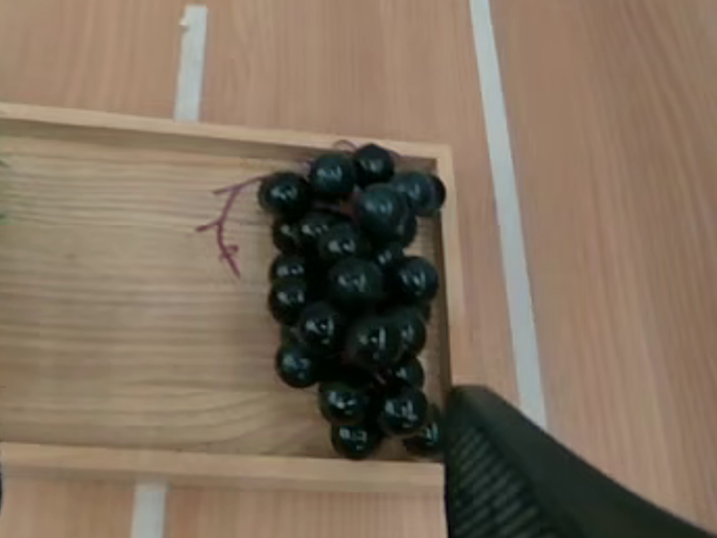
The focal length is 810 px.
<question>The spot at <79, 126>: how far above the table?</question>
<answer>0.9 in</answer>
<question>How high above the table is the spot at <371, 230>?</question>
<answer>2.3 in</answer>
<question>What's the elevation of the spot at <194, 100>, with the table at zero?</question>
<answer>0.0 in</answer>
